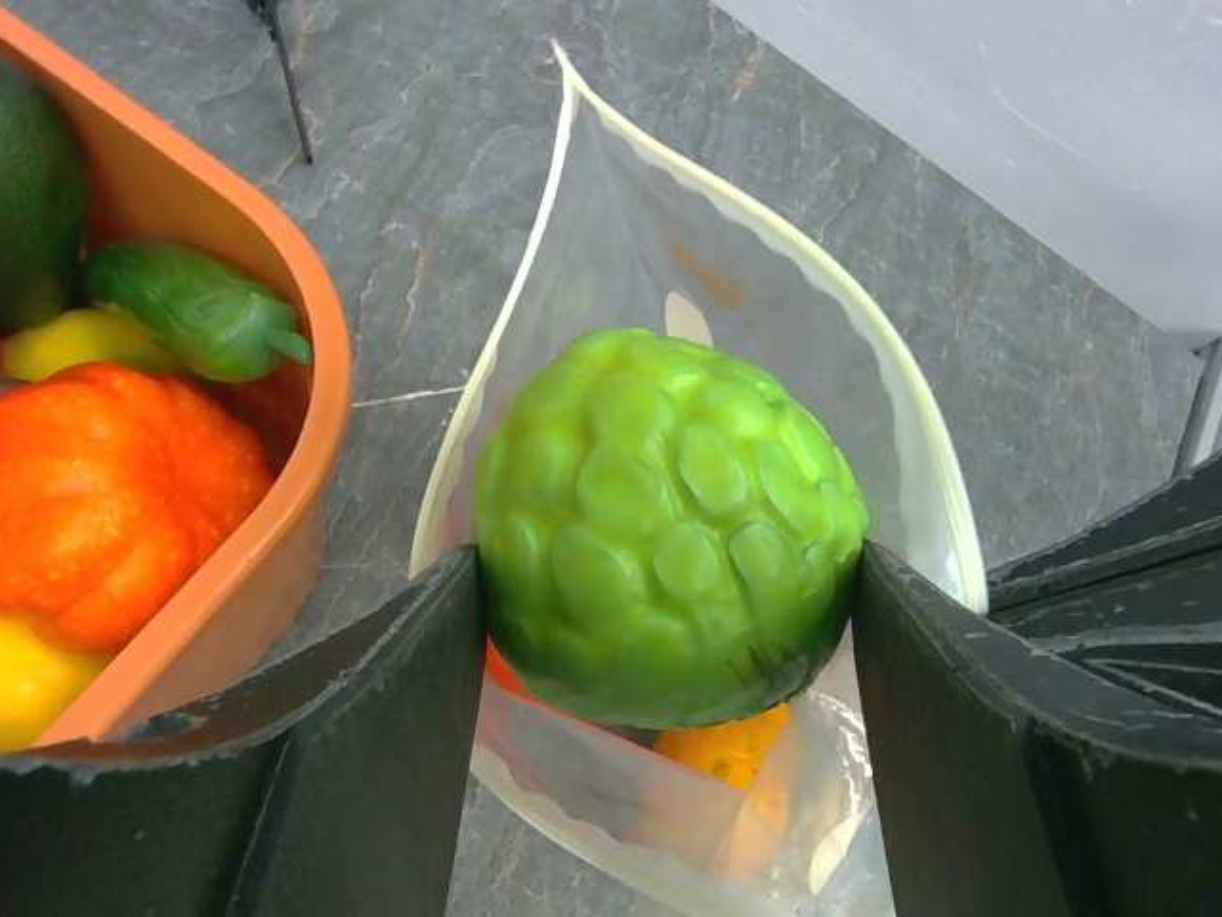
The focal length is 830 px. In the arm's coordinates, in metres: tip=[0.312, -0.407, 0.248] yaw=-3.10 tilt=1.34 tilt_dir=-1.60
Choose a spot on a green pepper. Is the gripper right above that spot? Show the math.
Green pepper: pixel (210, 314)
Going straight down, the gripper lands at: (670, 563)
Error right in the picture ≈ -0.110 m
Error up in the picture ≈ 0.086 m
Picture right, in the arm's axes = (cos(yaw), sin(yaw)) = (cos(-3.10), sin(-3.10)) = (-0.999, -0.042)
Picture up, in the arm's axes = (-sin(yaw), cos(yaw)) = (0.042, -0.999)
Move = error right × picture right + error up × picture up = -0.110 × (-0.999, -0.042) + 0.086 × (0.042, -0.999) = (0.114, -0.081) m
New position = tip + move = (0.312, -0.407) + (0.114, -0.081) = (0.426, -0.488) m
Length of the move = √(0.114² + (-0.081)²) = 0.140 m
Lined up (within 0.02 m)? 0.140 ≥ 0.02, so no
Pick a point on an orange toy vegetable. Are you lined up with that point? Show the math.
Orange toy vegetable: pixel (109, 482)
Going straight down, the gripper lands at: (670, 563)
Error right in the picture ≈ -0.124 m
Error up in the picture ≈ 0.039 m
Picture right, in the arm's axes = (cos(yaw), sin(yaw)) = (cos(-3.10), sin(-3.10)) = (-0.999, -0.042)
Picture up, in the arm's axes = (-sin(yaw), cos(yaw)) = (0.042, -0.999)
Move = error right × picture right + error up × picture up = -0.124 × (-0.999, -0.042) + 0.039 × (0.042, -0.999) = (0.126, -0.034) m
New position = tip + move = (0.312, -0.407) + (0.126, -0.034) = (0.438, -0.441) m
Length of the move = √(0.126² + (-0.034)²) = 0.131 m
Lined up (within 0.02 m)? 0.131 ≥ 0.02, so no
